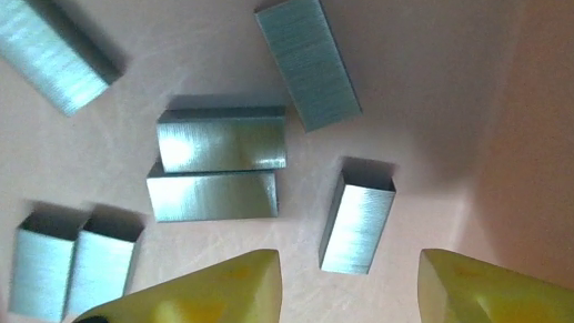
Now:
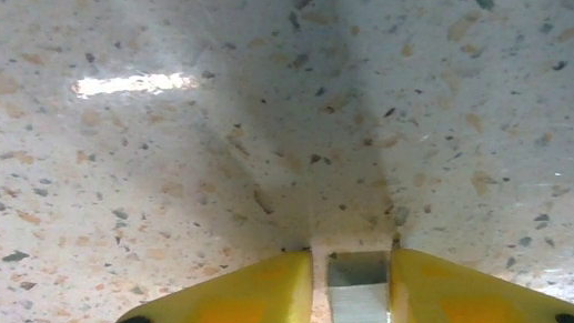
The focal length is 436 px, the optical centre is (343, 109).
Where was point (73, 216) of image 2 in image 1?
out of view
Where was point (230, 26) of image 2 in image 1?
out of view
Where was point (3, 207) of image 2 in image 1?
out of view
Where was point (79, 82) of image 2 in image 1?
out of view
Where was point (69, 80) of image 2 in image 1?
out of view
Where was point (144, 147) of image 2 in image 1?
out of view
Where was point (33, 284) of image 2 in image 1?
out of view
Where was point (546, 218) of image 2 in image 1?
out of view
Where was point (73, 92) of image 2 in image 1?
out of view
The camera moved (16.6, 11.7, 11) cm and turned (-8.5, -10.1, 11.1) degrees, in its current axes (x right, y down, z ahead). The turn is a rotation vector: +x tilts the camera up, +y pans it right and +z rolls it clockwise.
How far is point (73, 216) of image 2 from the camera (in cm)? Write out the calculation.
Same point in image 1: out of view, so can't triangulate
Estimated depth ≈ 8.3 cm
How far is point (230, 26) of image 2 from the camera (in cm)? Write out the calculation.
Same point in image 1: out of view, so can't triangulate
Estimated depth ≈ 6.3 cm
